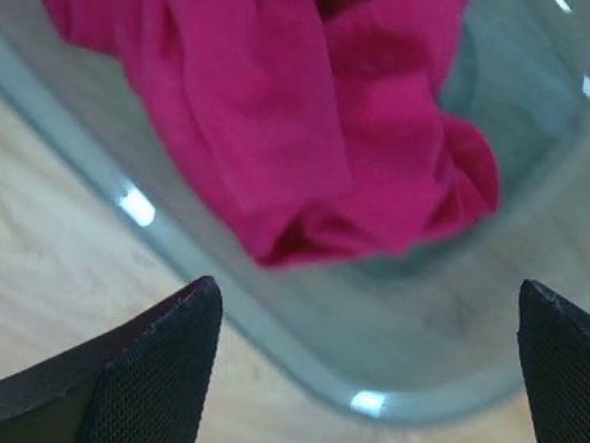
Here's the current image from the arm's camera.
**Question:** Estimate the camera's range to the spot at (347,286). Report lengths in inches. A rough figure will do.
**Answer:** 13in.

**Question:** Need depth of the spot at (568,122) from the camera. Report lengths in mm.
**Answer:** 326mm.

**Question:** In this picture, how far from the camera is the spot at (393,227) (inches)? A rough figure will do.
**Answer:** 10in.

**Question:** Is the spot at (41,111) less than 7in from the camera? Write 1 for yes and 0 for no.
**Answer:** 0

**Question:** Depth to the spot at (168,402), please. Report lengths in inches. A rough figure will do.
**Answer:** 5in.

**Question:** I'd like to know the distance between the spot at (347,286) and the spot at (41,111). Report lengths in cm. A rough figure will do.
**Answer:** 17cm.

